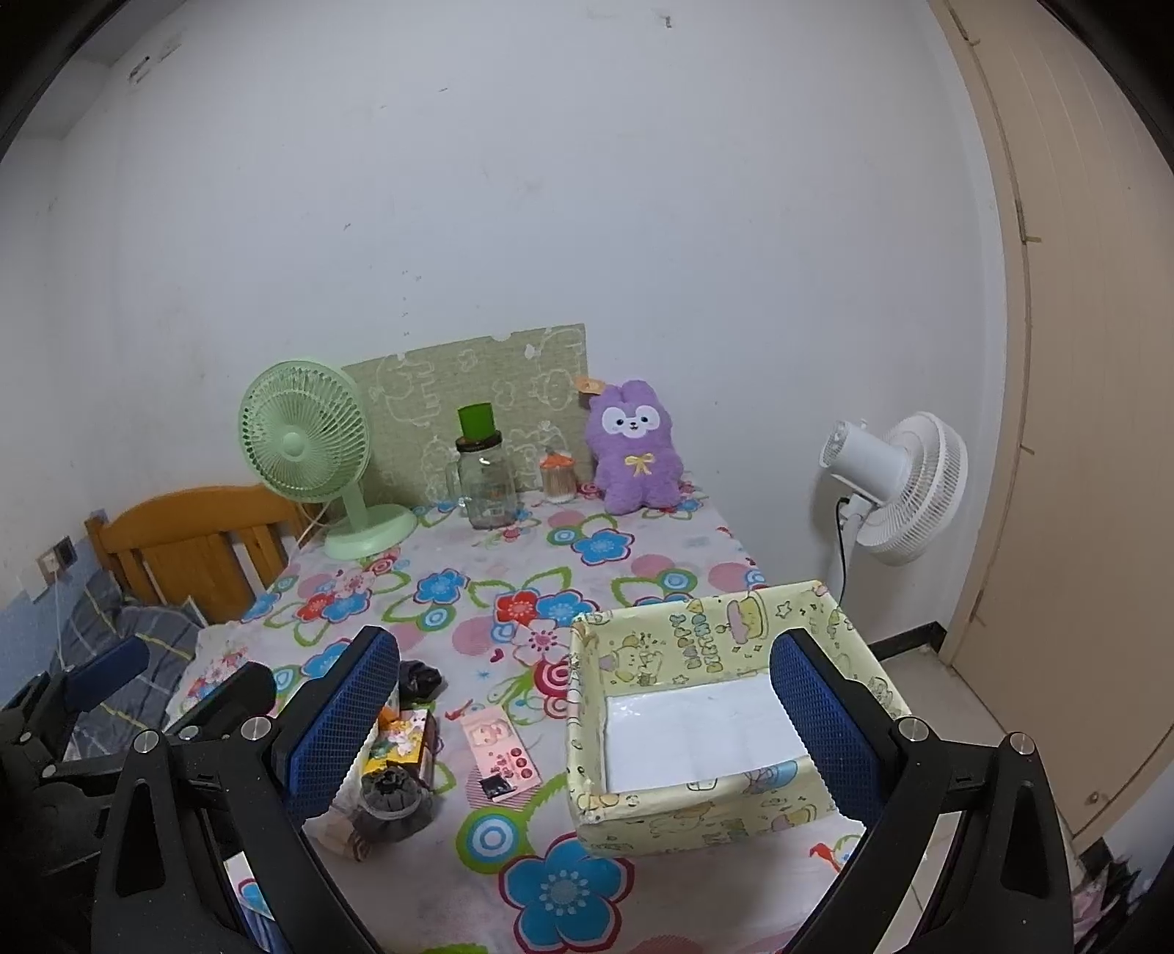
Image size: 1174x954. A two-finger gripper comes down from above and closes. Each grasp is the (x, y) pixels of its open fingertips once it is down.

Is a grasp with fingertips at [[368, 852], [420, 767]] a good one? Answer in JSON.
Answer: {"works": true}

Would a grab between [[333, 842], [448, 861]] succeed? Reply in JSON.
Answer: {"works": false, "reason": "misses"}

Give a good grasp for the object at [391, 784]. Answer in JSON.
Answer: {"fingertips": [[384, 863], [387, 761]]}

